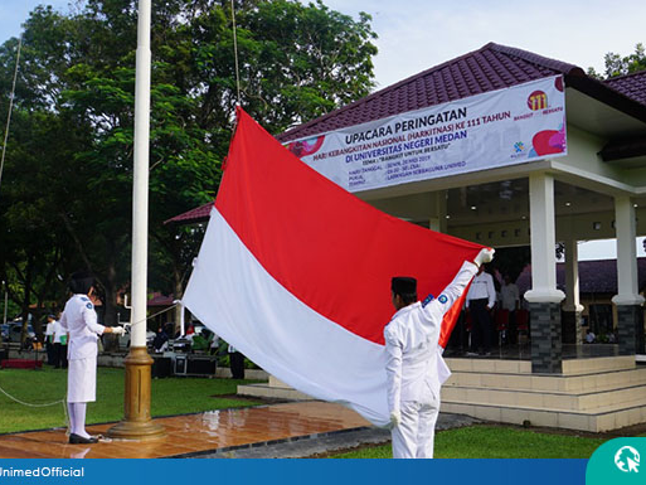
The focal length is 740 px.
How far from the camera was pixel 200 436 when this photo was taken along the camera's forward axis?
852cm

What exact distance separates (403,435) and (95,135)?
25.2 m

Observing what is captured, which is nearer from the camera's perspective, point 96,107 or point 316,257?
point 316,257

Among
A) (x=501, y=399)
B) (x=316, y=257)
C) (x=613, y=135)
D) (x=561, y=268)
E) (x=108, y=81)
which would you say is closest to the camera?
(x=316, y=257)

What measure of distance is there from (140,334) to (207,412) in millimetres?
2584

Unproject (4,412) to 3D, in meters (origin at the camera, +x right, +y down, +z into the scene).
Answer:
(-4.99, 2.66, 11.64)

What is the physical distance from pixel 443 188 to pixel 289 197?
606cm

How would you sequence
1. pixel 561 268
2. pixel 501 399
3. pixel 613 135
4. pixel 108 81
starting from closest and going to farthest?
pixel 501 399
pixel 613 135
pixel 108 81
pixel 561 268

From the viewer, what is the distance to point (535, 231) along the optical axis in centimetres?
1117

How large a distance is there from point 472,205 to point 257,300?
1093cm

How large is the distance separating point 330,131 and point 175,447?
279 inches

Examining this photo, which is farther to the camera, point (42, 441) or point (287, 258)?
point (42, 441)

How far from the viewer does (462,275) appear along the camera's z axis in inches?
235

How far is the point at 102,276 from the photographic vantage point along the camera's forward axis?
3283 cm

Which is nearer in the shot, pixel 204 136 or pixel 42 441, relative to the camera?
pixel 42 441

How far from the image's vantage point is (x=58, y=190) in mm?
28040

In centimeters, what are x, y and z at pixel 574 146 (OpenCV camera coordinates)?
(402, -153, 1177)

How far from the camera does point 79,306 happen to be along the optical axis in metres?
8.41

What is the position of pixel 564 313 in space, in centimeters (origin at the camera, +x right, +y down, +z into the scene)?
(583, 170, 1778)

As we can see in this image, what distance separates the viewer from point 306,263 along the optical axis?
264 inches

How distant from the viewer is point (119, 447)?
774 cm

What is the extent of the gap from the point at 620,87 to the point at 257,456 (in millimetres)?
11649

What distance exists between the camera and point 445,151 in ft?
37.9
